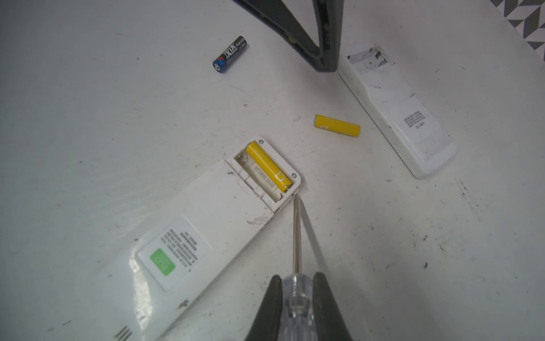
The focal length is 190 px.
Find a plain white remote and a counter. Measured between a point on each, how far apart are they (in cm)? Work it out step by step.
Plain white remote: pixel (398, 114), depth ≈ 18.2 cm
Counter: pixel (88, 118), depth ≈ 14.8 cm
Gap in the image plane ≈ 26.1 cm
Depth gap = 18.2 - 14.8 = 3.4 cm
Distance = sqrt(gap in the image plane^2 + depth gap^2) = sqrt(26.1^2 + 3.4^2) = 26.3 cm
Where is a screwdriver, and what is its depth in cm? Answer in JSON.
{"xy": [297, 236], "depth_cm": 12.7}
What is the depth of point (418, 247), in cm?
15.6
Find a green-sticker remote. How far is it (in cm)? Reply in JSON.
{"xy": [206, 224], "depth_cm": 13.1}
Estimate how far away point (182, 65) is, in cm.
18.0
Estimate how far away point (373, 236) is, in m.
0.15
